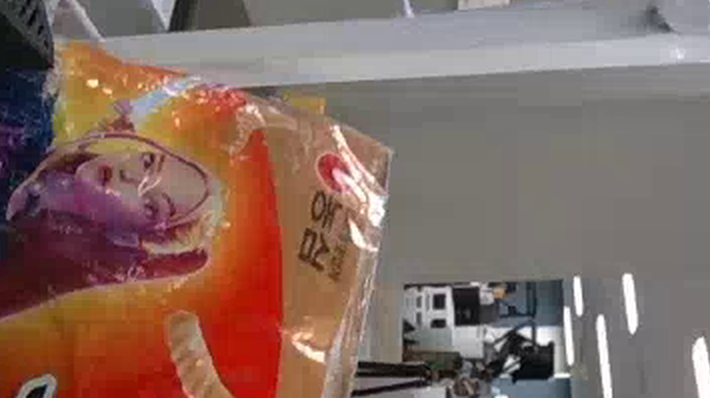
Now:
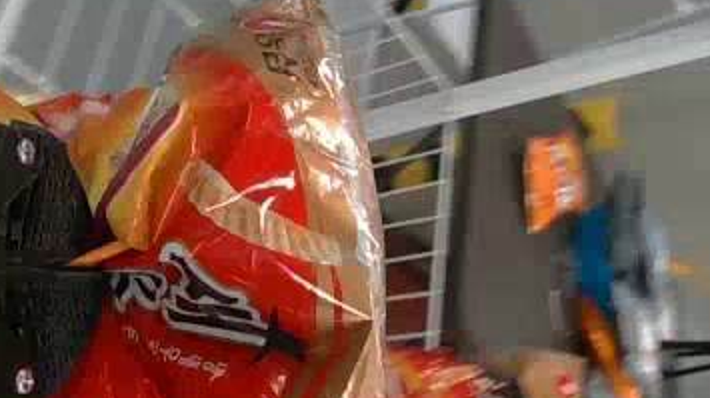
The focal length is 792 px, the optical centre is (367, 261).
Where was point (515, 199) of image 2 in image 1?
hidden
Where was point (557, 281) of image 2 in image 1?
hidden
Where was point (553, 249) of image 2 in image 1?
hidden
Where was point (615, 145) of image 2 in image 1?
hidden
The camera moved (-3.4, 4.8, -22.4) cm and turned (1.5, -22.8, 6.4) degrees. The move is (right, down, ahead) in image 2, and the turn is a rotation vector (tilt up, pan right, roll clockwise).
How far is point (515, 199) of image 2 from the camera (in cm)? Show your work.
Match in image 1: hidden, so can't triangulate
Depth: about 136.9 cm
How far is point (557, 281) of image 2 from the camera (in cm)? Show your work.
Match in image 1: hidden, so can't triangulate
Depth: about 149.9 cm
